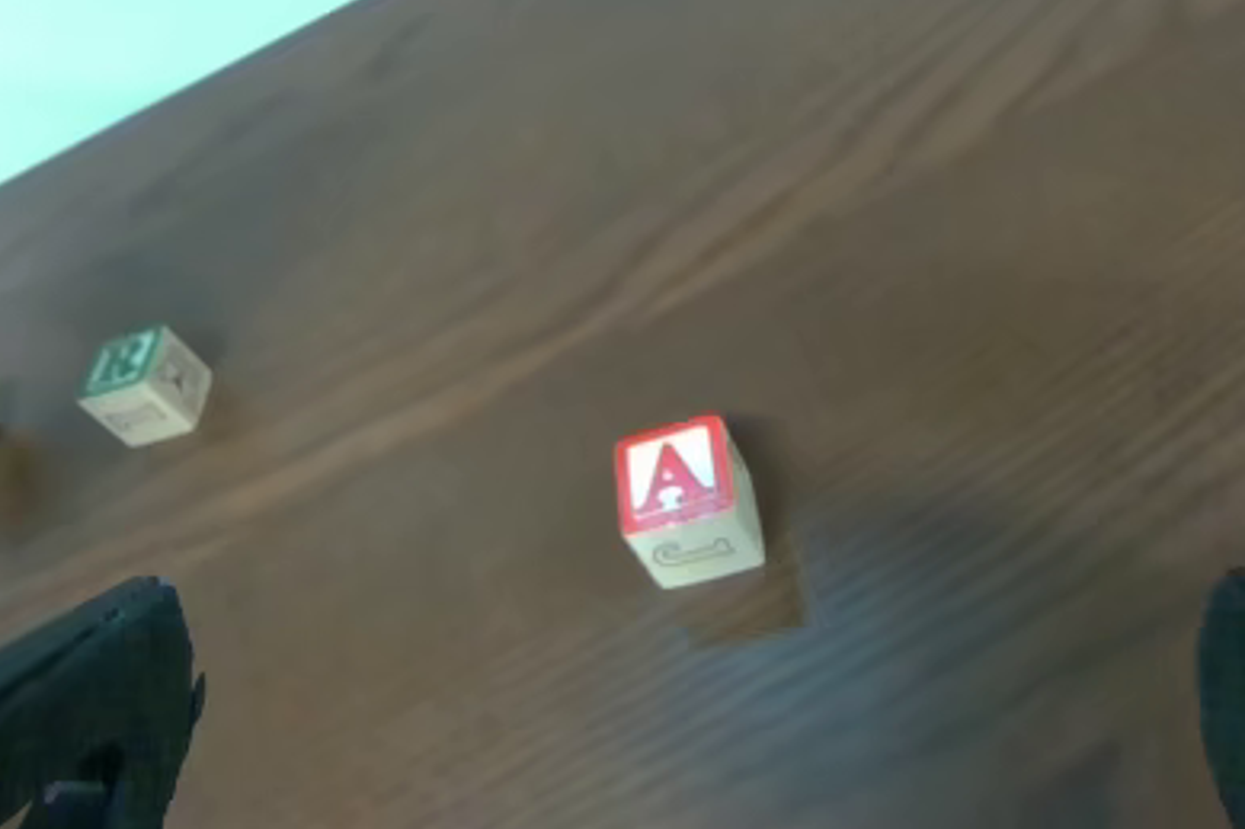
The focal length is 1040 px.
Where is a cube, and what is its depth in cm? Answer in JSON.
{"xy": [683, 484], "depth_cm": 26.1}
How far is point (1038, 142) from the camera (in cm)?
34.4
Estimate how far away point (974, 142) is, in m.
0.354
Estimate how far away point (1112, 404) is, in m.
0.271
